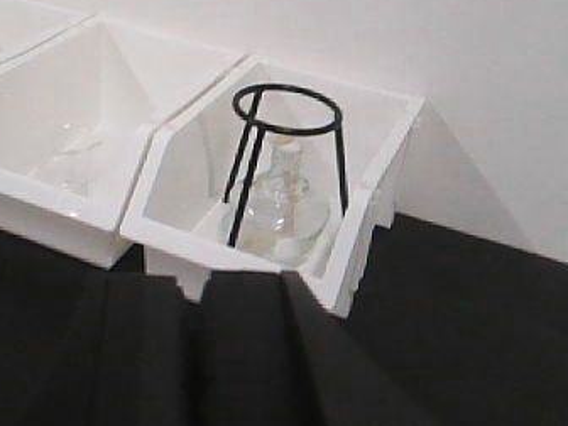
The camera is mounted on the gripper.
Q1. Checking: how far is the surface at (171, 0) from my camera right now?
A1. about 73.9 cm

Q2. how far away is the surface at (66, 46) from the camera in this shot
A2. about 71.1 cm

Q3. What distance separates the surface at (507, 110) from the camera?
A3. about 68.9 cm

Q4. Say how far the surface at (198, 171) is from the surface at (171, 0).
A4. about 18.1 cm

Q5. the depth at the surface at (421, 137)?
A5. about 72.4 cm

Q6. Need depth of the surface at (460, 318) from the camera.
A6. about 65.0 cm

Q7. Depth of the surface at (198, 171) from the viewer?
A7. about 66.1 cm

